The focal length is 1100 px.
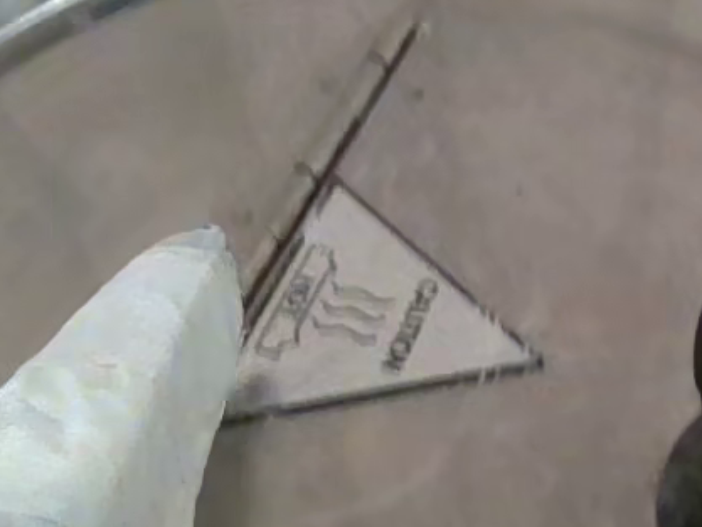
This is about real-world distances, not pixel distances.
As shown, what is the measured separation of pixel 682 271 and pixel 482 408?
37 millimetres

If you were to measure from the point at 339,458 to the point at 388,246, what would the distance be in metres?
0.036

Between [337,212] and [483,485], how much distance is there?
5.1 cm

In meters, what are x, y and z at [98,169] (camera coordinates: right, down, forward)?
(-0.037, -0.014, 0.175)

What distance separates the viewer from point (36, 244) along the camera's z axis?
0.166 m

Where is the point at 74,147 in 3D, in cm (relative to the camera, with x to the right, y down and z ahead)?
(-4.1, -1.7, 17.9)

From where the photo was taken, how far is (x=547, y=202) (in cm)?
16.4

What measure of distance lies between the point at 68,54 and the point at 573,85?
83 mm

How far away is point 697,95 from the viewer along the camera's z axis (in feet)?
0.583

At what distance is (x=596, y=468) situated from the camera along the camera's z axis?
13.4cm

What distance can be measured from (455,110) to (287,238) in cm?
3.7

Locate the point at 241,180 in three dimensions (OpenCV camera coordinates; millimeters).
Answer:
(-15, -12, 172)

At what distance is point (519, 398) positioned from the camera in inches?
5.56

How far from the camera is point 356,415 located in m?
0.142

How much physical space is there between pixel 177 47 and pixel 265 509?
0.089 metres

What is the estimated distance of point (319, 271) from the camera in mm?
158

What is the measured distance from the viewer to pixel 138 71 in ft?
0.619

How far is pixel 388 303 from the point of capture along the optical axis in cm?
15.4
